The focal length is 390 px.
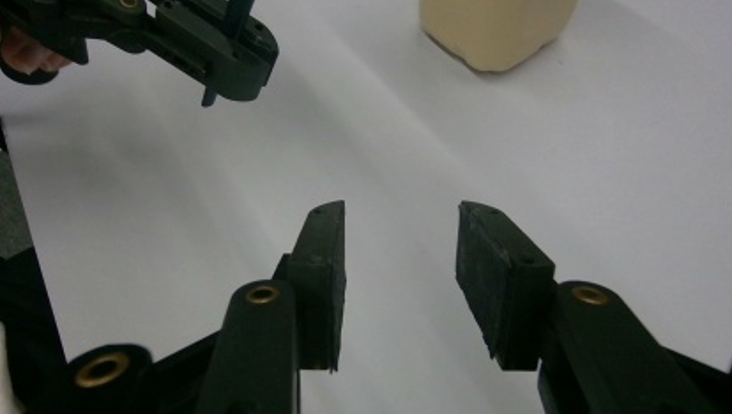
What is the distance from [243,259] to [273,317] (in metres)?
0.163

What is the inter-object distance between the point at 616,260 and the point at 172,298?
0.777 ft

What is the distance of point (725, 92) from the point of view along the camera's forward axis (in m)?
0.236

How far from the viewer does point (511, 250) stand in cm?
7.6

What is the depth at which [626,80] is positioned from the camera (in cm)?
24.7

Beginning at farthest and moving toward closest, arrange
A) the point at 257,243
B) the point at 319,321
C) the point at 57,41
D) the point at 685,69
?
the point at 685,69
the point at 257,243
the point at 57,41
the point at 319,321

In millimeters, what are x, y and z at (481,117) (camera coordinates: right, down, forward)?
(74, -57, 244)

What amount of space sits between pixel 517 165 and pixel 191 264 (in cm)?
19.6

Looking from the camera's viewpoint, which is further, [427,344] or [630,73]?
[630,73]

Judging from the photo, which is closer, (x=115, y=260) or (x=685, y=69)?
(x=115, y=260)

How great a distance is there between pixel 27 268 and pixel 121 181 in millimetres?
139

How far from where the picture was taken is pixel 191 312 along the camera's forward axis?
0.205 m

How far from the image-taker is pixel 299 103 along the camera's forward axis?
26.1 centimetres

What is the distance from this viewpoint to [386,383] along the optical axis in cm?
18.2

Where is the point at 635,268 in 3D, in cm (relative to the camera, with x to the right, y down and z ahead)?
(13.9, 3.1, 19.5)

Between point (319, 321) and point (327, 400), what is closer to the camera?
point (319, 321)

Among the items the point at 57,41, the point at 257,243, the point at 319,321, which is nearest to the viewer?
the point at 319,321

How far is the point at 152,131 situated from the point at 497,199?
0.229 metres

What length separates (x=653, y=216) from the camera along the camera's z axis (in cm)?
20.6

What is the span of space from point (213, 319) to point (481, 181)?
0.167m

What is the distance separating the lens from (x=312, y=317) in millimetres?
75

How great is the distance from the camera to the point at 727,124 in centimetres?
22.6

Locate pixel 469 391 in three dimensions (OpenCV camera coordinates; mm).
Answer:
(48, 86, 177)
